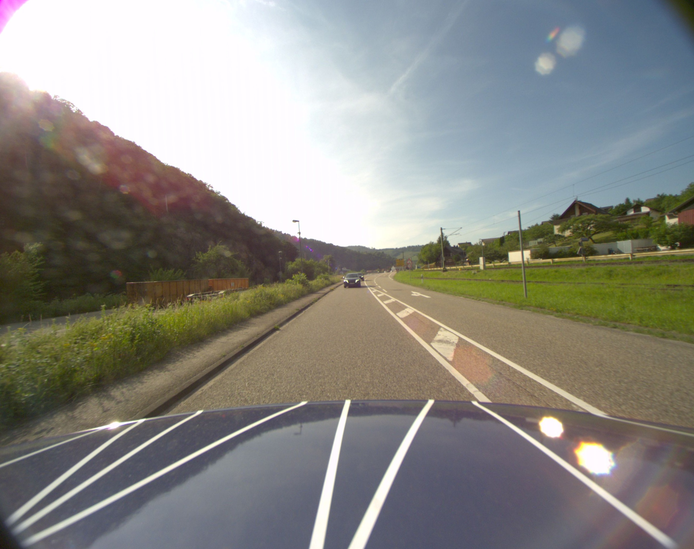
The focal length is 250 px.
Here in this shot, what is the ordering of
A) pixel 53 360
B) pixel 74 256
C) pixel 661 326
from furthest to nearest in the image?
pixel 74 256, pixel 661 326, pixel 53 360

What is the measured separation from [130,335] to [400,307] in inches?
392

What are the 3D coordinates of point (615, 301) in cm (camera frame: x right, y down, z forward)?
(914, 93, 829)

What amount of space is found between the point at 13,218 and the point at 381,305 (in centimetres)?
10234

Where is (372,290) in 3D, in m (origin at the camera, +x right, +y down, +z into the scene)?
(2.41, 1.52, 23.15)

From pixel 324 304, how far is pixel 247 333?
22.3 feet

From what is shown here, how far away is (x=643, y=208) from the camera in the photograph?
2275 inches

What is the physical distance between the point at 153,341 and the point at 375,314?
24.2ft

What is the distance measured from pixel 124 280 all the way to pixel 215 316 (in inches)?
3797

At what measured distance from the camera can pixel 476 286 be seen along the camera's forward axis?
1790 cm

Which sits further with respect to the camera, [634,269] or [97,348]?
[634,269]

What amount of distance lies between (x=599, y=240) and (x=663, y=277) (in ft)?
178

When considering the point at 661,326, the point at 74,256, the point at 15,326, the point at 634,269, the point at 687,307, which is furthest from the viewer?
the point at 74,256

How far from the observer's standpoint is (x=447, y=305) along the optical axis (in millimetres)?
11719

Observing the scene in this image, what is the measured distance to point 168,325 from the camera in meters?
5.74

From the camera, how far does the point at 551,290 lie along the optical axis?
11.8 meters

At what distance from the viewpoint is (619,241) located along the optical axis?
152 feet

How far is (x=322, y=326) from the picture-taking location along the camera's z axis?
801cm

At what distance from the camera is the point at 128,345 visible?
4542 mm

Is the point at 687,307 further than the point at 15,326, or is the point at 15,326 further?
the point at 15,326

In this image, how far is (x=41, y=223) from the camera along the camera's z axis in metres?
63.4

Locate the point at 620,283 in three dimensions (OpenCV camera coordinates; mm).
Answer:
(14806, 476, 13232)

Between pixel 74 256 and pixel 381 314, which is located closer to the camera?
pixel 381 314
